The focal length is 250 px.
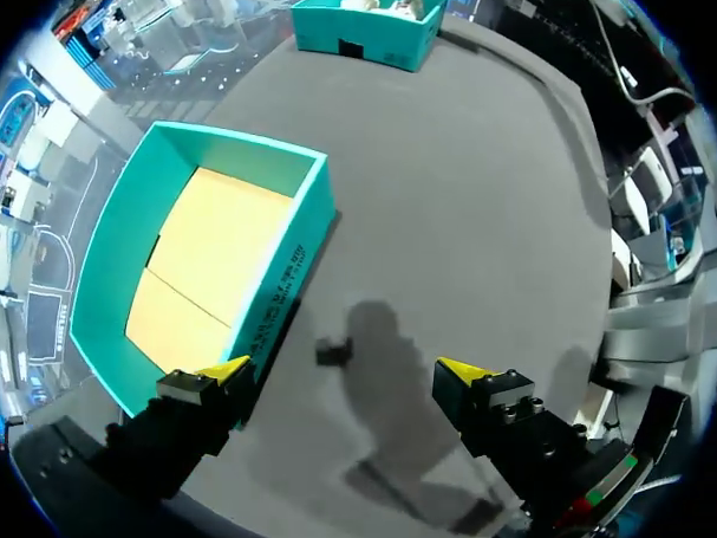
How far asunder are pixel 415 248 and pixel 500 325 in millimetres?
181

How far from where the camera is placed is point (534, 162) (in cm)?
39.3

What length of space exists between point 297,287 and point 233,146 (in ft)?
0.65

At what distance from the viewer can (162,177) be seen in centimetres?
29.6

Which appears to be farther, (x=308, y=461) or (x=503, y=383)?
(x=308, y=461)

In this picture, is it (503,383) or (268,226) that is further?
(268,226)

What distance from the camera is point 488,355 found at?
1.071ft

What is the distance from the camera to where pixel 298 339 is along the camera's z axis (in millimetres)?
325

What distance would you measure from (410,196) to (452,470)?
0.45 metres

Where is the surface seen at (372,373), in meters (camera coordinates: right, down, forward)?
(0.020, 0.142, 0.320)

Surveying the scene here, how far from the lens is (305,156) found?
0.22 metres

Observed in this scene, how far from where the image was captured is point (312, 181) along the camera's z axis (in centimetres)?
21.6

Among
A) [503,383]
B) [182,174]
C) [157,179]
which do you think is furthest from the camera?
[182,174]

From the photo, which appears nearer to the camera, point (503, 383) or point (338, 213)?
point (503, 383)

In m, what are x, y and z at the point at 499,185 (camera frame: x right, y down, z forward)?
(0.250, -0.150, 0.377)

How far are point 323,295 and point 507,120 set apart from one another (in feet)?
1.76

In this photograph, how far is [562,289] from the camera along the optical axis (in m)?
0.35

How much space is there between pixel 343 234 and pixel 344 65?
16.29 inches

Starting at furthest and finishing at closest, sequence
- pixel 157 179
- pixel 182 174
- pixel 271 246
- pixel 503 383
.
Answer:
1. pixel 182 174
2. pixel 157 179
3. pixel 271 246
4. pixel 503 383

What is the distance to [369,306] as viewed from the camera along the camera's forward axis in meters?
0.34

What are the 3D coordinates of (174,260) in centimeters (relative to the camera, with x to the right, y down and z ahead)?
(-30.5, -1.5, 33.2)

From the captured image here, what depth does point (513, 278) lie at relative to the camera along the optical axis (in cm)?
34.8

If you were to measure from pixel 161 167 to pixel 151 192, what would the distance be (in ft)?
0.14
